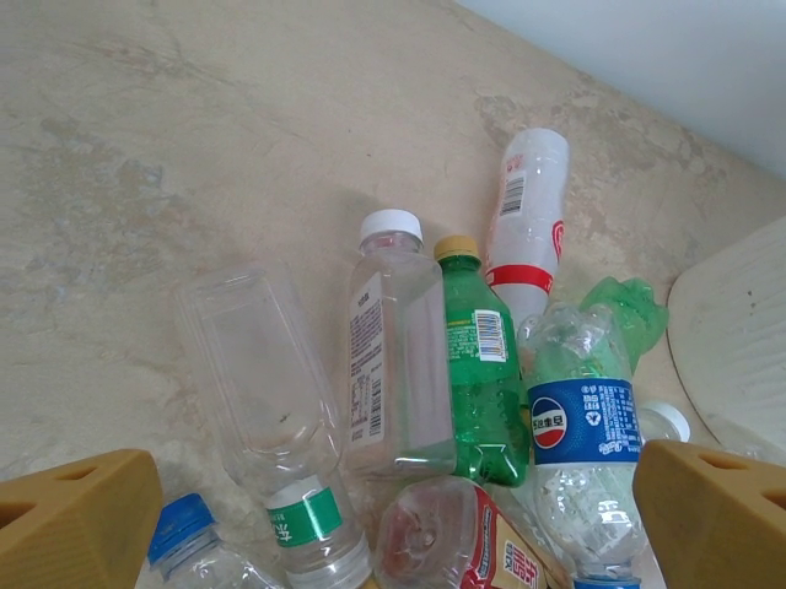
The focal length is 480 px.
Tell me if the white-capped bottle at <525, 233> is on the right or left side of the gripper as shown in the photo. Right
down or up in the image to bring the gripper closer to the blue-capped bottle at <604, 524>? Down
For the blue-capped bottle at <604, 524> to come in line with the fixed gripper, does it have to move right? Reply YES or NO. NO
